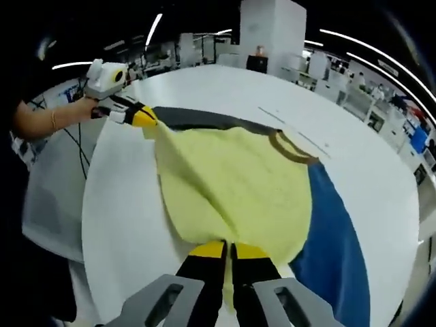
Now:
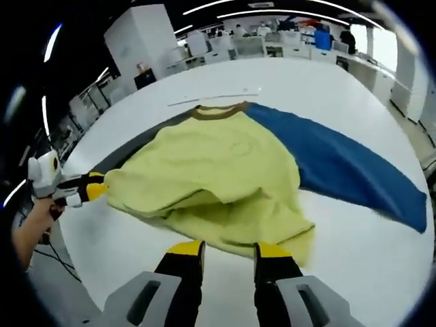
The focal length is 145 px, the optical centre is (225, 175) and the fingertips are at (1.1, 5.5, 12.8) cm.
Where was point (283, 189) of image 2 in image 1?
[279, 255]
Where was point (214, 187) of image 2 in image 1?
[235, 210]
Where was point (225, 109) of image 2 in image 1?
[297, 152]
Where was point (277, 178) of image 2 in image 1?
[281, 244]
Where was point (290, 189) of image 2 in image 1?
[283, 259]
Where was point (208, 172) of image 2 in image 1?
[241, 193]
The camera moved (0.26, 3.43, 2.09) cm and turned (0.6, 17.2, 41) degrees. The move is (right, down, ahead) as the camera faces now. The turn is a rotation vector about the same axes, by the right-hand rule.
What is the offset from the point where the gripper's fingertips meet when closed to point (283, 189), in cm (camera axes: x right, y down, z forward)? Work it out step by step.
Match in image 1: (279, 255)
Lens distortion: too large to triangulate
Estimated depth ~ 15.0 cm
Right of the camera ~ 6.4 cm
Down from the camera ~ 1.5 cm
Offset = (right, down, depth) - fingertips = (6.4, 1.5, 15.0) - (1.1, 5.5, 12.8) = (5.3, -4.0, 2.2) cm
Would the fingertips close on that exact spot? no
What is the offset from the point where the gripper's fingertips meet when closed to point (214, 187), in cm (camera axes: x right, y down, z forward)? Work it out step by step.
Match in image 1: (235, 210)
Lens distortion: small
Corrected for the turn = (235, 210) rotated by (-0.6, -17.2, -41) degrees = (216, 211)
Disparity in y = 211 - 187 = 24 px
Pixels from centre = 211 - 175 = 36 px
Depth = (focal length * move down - pixels from centre * move ahead) / disparity = (145 * 3.43 - 36 * 2.09) / 24 = (497.35 - 75.24) / 24 = 422.11 / 24 = 17.6 cm
Right of the camera = (x - centre x) * depth / focal length = (214 - 225) * 17.6 / 145 = -1.3 cm
Down from the camera = (y - centre y) * depth / focal length = (187 - 175) * 17.6 / 145 = 1.5 cm
Offset = (right, down, depth) - fingertips = (-1.3, 1.5, 17.6) - (1.1, 5.5, 12.8) = (-2.4, -4.0, 4.8) cm
Would the fingertips close on that exact spot? no
